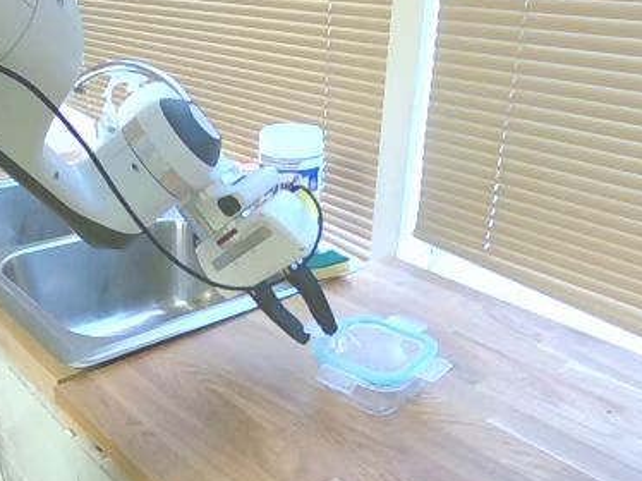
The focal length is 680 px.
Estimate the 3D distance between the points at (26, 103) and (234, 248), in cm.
34.3
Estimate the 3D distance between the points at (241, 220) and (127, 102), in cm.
17.8
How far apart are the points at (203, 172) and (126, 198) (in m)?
0.082
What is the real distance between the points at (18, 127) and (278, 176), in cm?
29.9
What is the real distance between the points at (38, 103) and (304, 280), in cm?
35.5
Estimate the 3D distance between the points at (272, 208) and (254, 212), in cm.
1.9
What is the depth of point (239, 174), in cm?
77.6
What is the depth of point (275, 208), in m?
0.725
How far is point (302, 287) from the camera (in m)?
0.782
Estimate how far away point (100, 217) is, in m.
0.682
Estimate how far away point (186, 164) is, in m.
0.669
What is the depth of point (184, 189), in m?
0.693
